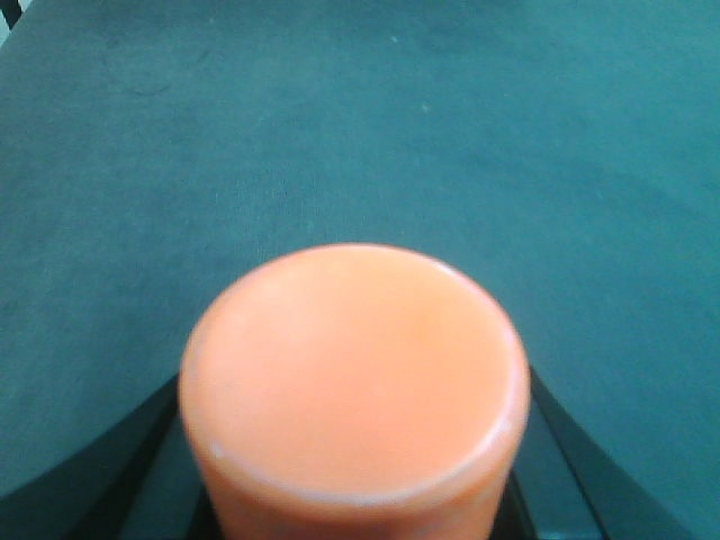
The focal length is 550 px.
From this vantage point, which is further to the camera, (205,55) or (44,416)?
(205,55)

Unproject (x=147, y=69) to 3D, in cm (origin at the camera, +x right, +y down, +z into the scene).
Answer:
(-19.8, -17.6, 55.8)

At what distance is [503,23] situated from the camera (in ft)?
2.01

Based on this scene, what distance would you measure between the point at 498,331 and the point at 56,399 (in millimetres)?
338

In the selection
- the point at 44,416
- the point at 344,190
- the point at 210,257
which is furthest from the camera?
the point at 344,190

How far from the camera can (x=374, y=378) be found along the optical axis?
2.96 inches

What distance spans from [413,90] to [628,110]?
0.20 metres

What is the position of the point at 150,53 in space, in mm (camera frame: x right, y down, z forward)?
(-202, -197, 575)

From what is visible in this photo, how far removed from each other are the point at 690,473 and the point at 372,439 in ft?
1.08

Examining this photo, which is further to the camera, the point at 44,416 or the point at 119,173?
the point at 119,173

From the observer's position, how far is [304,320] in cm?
8.4

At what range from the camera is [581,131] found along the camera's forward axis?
0.50m

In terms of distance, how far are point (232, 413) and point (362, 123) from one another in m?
0.46

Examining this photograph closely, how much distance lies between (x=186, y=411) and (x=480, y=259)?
1.168 feet

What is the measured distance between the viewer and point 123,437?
3.40 inches

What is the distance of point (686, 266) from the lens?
1.339 feet

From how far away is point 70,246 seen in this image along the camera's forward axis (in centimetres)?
41.8

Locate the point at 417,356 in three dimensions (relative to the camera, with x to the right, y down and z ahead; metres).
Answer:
(0.010, 0.015, 0.078)

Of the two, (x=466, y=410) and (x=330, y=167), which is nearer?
(x=466, y=410)

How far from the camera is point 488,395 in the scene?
0.236 feet

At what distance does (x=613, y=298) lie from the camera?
1.279 feet

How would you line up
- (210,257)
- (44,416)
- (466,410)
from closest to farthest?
(466,410) → (44,416) → (210,257)

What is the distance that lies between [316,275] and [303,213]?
34.8 cm
